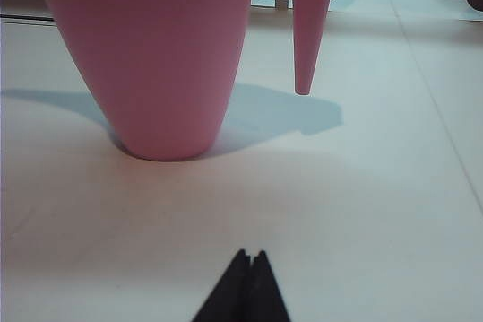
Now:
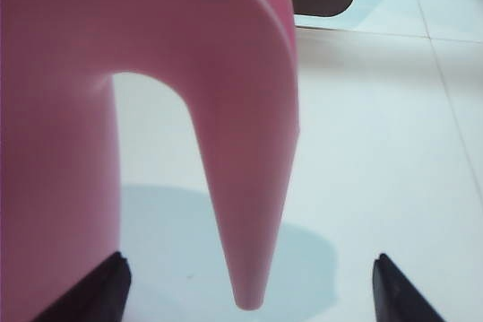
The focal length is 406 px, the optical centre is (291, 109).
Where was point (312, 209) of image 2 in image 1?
[325, 93]
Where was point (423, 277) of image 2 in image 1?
[394, 118]
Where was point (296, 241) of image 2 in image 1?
[318, 105]
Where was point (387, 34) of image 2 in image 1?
[367, 14]
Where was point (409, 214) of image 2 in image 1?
[386, 95]
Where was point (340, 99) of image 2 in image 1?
[337, 46]
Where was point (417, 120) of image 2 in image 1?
[389, 56]
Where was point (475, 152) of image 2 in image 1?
[427, 70]
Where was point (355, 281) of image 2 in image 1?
[355, 119]
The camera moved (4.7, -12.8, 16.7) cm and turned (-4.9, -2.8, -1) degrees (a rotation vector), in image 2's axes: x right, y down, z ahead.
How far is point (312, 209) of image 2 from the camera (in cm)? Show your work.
In image 1: (325, 93)
Lens distortion: small
Without the rotation = (325, 93) rotated by (4.9, 2.8, 1) degrees = (346, 59)
Disparity in y = 59 − 209 = -150 px
Pixels from centre = 59 − 109 = -50 px
Depth = (focal length × move down − pixels from centre × move ahead) ÷ disparity = (406 × (-12.8) − (-50) × 16.7) ÷ (-150) = (-5196.8 − (-835)) ÷ (-150) = -4361.8 ÷ (-150) = 29.1 cm
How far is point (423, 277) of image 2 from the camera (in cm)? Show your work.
In image 1: (394, 118)
Lens distortion: small
Without the rotation = (394, 118) rotated by (4.9, 2.8, 1) degrees = (416, 85)
Disparity in y = 85 − 277 = -192 px
Pixels from centre = 85 − 109 = -24 px
Depth = (focal length × move down − pixels from centre × move ahead) ÷ disparity = (406 × (-12.8) − (-24) × 16.7) ÷ (-192) = (-5196.8 − (-400.8)) ÷ (-192) = -4796 ÷ (-192) = 25.0 cm
